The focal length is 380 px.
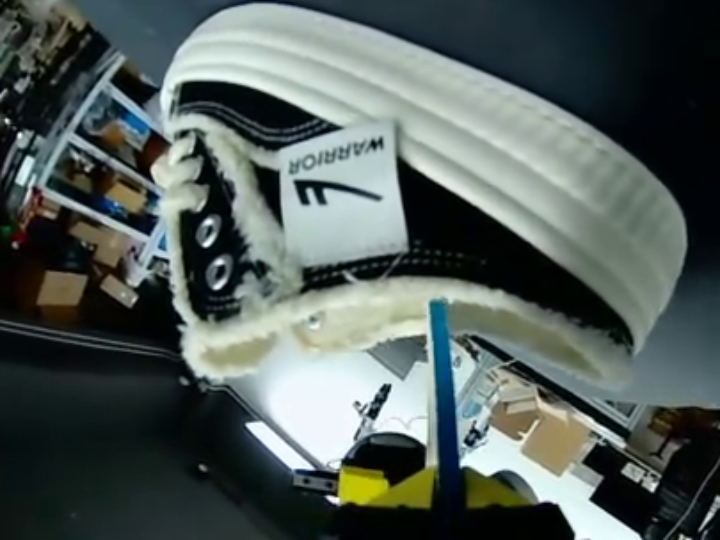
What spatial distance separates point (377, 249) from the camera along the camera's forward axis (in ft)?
0.30

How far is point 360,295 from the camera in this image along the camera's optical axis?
0.09 metres

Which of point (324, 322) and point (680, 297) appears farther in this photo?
point (324, 322)

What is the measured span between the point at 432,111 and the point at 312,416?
3.86m

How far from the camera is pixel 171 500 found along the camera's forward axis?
2.73 m

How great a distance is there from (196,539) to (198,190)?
11.987ft

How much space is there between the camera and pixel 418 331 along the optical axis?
151 millimetres

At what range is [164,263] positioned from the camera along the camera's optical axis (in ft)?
10.40

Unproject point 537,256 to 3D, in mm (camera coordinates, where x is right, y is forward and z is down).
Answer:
(41, 79, -4)

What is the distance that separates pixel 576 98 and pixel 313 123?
0.232 feet

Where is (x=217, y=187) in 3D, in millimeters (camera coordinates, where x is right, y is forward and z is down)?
(-51, 125, -30)

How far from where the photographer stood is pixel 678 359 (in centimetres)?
14.3

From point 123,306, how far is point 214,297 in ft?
13.51

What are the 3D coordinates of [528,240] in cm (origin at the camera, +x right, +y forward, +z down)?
(3.8, 8.0, -0.8)

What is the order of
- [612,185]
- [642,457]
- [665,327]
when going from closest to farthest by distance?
[612,185] < [665,327] < [642,457]

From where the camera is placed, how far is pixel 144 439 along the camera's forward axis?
3199 millimetres

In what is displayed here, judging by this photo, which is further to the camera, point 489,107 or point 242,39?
point 242,39

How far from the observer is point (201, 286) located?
0.11 metres

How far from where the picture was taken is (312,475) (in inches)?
8.20

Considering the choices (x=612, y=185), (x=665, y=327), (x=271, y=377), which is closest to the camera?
(x=612, y=185)

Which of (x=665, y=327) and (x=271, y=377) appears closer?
(x=665, y=327)

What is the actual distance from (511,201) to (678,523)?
252.1 cm

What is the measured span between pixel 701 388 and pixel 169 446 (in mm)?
4404
